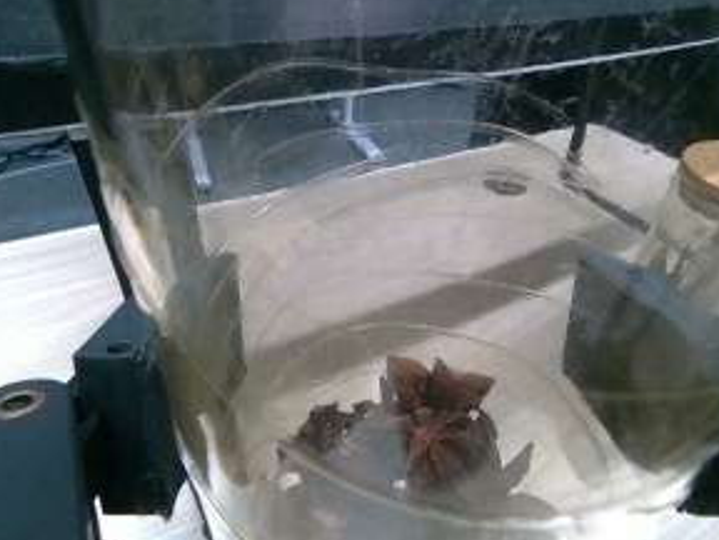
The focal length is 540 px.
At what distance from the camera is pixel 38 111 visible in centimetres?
11.2

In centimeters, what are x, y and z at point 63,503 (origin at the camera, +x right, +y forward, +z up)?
(-2.8, 5.1, -2.2)

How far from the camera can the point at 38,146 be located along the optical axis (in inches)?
74.50

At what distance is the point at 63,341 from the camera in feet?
1.128

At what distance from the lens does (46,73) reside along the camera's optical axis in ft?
0.357

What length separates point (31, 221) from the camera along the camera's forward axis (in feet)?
4.967

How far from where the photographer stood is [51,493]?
52 millimetres

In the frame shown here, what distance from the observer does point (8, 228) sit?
1.477 meters

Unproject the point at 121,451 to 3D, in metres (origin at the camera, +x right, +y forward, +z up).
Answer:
(-0.032, 0.073, -0.024)

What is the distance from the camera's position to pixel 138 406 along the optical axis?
0.071 meters

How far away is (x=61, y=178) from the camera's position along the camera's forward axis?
171.9 centimetres

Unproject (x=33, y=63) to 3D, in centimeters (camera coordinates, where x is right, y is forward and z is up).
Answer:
(-6.5, 10.7, 4.1)
